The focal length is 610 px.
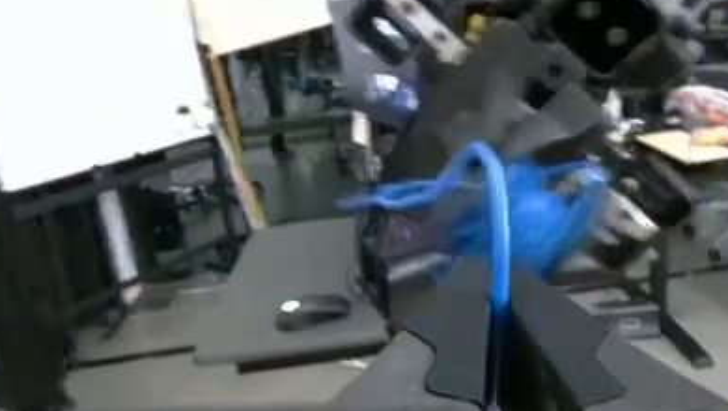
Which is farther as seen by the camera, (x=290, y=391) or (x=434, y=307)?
(x=290, y=391)

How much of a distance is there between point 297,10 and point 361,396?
3.458m

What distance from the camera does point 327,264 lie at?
1.294m

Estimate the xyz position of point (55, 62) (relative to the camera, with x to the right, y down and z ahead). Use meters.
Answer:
(-1.295, -0.608, 2.669)

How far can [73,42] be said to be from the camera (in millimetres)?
2720

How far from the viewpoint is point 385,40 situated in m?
0.288

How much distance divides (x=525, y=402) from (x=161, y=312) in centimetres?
345.3

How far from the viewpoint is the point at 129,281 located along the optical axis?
3.230 metres

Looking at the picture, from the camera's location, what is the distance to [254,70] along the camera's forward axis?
3650 millimetres

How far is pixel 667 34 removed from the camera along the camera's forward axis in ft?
0.837

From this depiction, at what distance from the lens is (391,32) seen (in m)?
0.287

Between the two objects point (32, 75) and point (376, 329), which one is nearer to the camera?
point (376, 329)

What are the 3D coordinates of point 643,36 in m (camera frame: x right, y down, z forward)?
(0.128, -0.077, 0.259)

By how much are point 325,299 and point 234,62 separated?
111.02 inches

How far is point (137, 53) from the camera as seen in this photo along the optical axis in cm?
295.0

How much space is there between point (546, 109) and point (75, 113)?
9.391 feet

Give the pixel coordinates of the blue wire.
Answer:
[491, 238]

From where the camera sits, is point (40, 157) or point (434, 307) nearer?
point (434, 307)
